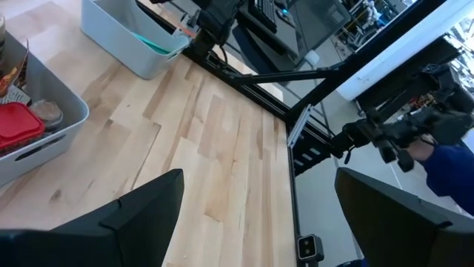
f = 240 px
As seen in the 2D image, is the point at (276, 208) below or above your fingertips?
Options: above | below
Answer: below
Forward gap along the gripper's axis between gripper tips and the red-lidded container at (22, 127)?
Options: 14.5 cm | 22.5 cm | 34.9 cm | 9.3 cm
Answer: 14.5 cm
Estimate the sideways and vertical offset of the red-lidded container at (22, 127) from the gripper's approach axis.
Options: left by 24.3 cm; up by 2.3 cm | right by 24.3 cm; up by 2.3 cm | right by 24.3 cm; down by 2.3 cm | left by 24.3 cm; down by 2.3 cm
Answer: left by 24.3 cm; down by 2.3 cm
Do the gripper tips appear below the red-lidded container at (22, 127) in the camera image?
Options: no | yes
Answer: yes
